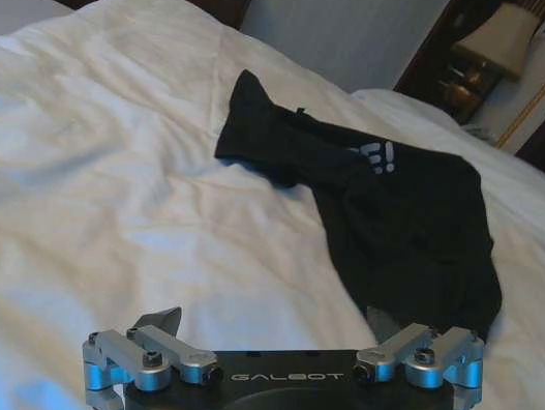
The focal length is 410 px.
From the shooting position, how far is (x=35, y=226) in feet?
0.89

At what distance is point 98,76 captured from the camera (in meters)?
0.52

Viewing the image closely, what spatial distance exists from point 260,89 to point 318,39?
10.444 feet

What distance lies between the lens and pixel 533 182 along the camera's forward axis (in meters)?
1.14

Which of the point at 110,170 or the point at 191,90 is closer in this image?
the point at 110,170

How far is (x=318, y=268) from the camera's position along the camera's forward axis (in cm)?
38.2

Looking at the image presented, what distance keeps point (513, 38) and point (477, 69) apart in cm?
24.6

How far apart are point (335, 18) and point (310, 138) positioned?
3.28m

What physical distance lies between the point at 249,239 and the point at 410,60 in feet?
12.63

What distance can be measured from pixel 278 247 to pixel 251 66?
0.78 meters

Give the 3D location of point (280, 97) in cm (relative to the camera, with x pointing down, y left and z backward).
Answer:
(-23.8, -1.7, -91.6)

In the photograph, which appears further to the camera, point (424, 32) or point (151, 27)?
point (424, 32)

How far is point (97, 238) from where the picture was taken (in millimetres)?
286

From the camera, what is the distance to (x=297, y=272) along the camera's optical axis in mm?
357

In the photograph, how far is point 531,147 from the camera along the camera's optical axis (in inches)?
89.18

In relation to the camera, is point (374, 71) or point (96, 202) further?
point (374, 71)

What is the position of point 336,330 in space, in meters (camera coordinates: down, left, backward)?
(0.098, -0.050, -0.318)

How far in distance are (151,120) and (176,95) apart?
13.3 centimetres

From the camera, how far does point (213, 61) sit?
860mm

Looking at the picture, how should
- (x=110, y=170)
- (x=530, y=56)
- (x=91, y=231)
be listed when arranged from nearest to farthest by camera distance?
1. (x=91, y=231)
2. (x=110, y=170)
3. (x=530, y=56)

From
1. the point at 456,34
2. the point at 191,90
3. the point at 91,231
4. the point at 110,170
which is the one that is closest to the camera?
the point at 91,231

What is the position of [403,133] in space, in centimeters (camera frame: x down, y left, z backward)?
(-23.4, -42.7, -135.7)

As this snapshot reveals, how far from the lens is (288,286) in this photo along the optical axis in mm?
330
